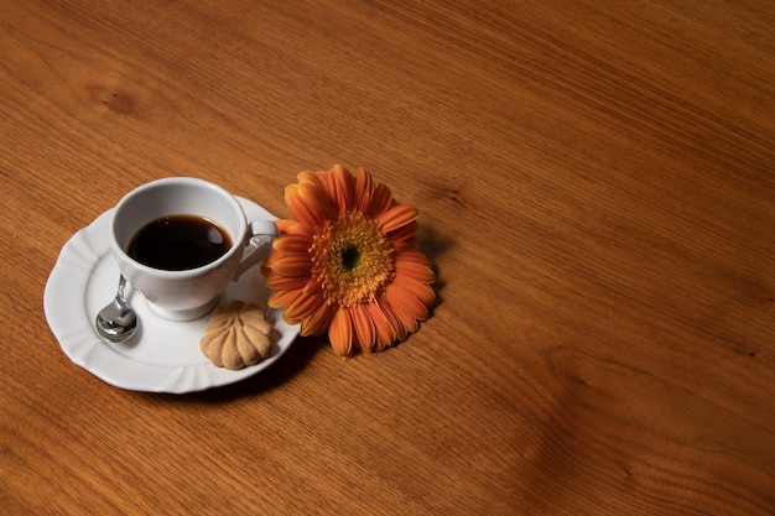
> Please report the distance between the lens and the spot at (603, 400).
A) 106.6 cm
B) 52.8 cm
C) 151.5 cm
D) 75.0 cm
D
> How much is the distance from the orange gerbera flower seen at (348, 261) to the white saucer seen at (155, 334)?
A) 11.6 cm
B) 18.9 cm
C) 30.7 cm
A
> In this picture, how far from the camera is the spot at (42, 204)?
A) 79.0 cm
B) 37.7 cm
A
